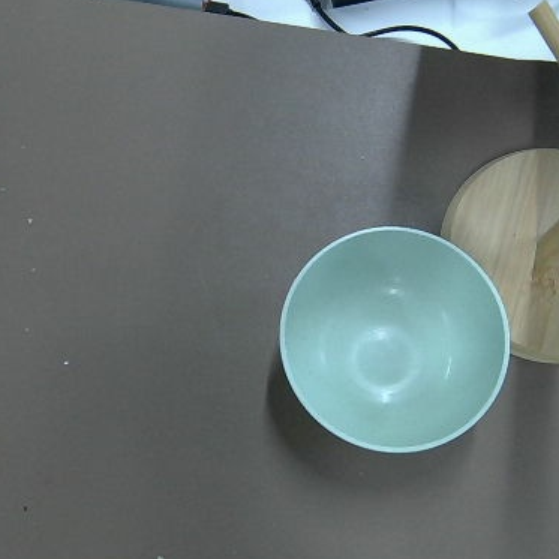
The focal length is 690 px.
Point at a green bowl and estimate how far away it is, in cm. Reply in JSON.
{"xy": [394, 340], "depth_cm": 45.0}
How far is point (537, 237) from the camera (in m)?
0.470
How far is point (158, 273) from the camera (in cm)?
46.5
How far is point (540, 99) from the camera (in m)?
0.507
